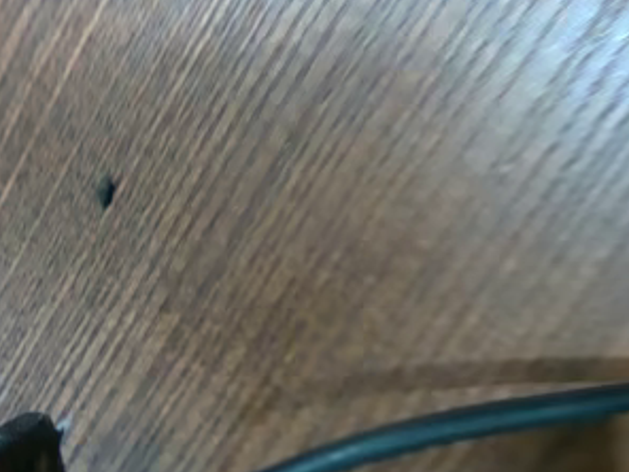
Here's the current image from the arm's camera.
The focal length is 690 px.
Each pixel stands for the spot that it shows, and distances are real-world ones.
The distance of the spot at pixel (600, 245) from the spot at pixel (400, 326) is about 1.4 inches.
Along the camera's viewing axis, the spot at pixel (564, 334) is 4.3 inches out.
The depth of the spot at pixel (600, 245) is 4.2 inches.
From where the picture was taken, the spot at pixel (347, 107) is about 4.3 inches away.
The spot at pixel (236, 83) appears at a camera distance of 4.4 inches.
